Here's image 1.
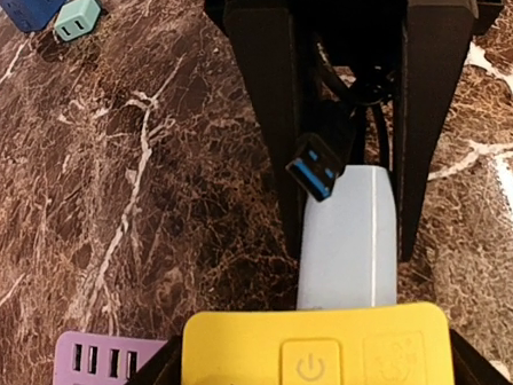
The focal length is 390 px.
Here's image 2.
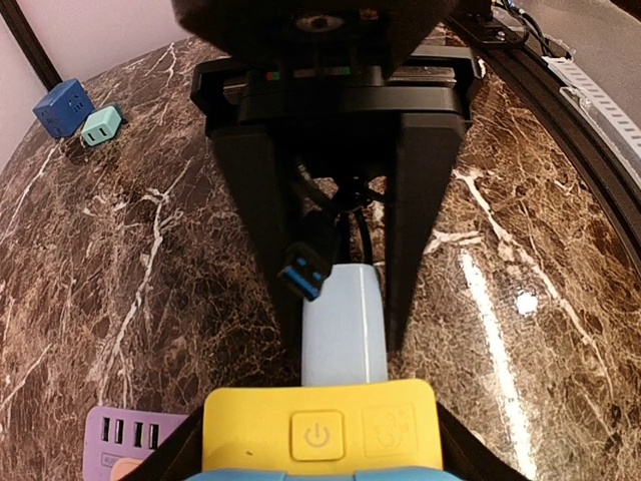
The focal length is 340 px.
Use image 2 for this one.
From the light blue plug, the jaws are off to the right as seen in the photo.
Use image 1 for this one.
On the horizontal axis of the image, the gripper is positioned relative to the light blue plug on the right.
